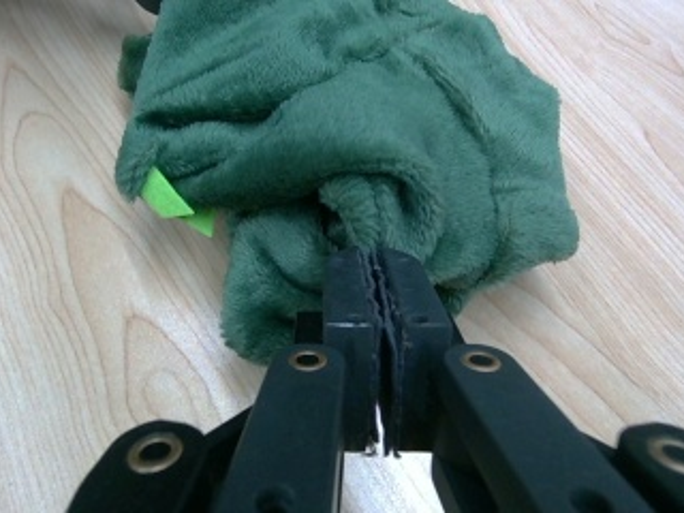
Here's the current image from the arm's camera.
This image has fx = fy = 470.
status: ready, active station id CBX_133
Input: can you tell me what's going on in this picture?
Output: a robot gripper is closed at the edge of a crumpled, fuzzy green cloth lying on a light wood-grain surface.
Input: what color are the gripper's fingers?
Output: the gripper's fingers are black.
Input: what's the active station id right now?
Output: the active station id is CBX_133.
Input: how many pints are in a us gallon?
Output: there are 8 pints in a us gallon.
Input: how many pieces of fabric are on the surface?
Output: just one
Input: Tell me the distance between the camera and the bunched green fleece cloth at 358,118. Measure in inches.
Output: 4.5
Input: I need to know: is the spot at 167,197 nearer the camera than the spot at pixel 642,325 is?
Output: Yes
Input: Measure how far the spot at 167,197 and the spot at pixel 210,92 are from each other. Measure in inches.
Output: 1.2
